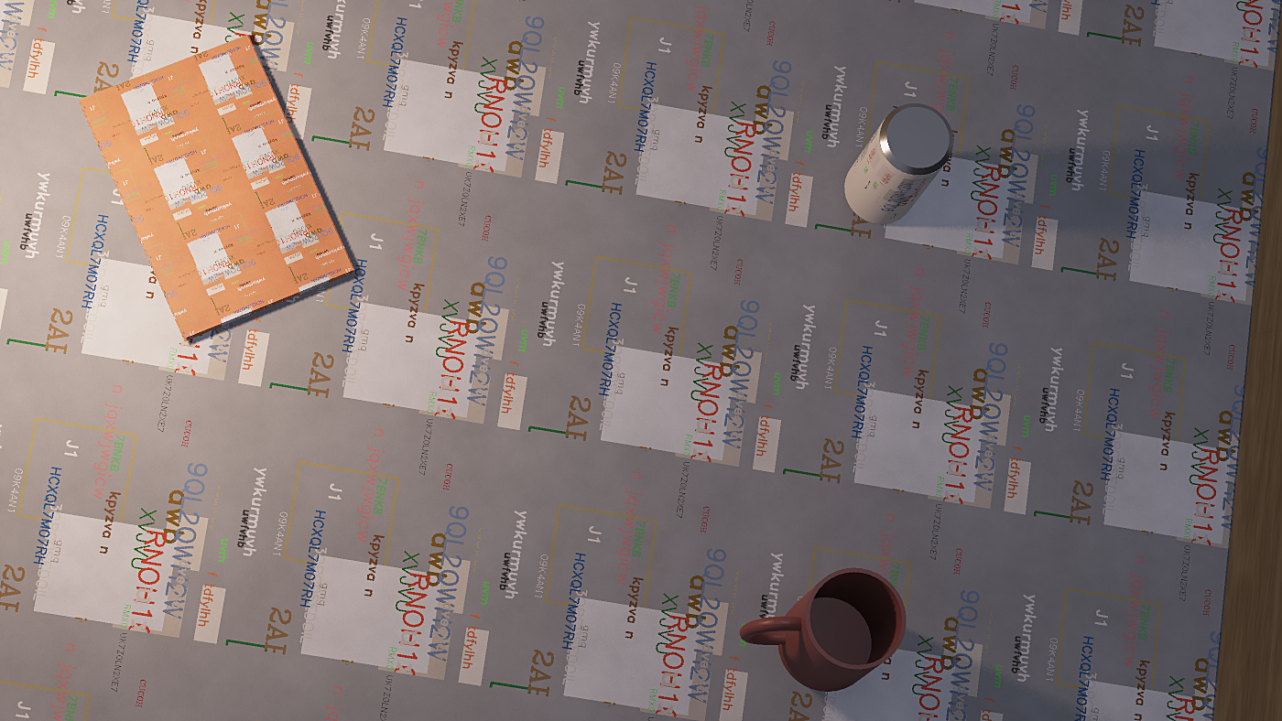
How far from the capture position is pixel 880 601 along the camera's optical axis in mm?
2412

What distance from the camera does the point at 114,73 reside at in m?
2.493

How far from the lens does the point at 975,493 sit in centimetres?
251.0

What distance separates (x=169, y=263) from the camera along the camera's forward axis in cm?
245.6

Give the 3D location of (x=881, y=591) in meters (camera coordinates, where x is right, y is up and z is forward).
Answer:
(0.166, -0.160, 2.395)

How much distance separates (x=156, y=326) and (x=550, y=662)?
36.8 centimetres

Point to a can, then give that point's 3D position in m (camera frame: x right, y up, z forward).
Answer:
(898, 163), at (0.180, 0.138, 2.421)

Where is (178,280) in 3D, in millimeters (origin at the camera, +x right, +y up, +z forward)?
(-328, 57, 2454)

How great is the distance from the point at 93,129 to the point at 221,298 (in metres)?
0.154

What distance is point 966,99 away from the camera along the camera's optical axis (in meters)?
2.582

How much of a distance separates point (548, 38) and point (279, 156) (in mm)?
220

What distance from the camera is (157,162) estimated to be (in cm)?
247.3

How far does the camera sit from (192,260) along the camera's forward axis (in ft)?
8.068

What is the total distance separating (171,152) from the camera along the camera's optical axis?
8.123 feet

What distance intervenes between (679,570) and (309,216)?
0.367 metres
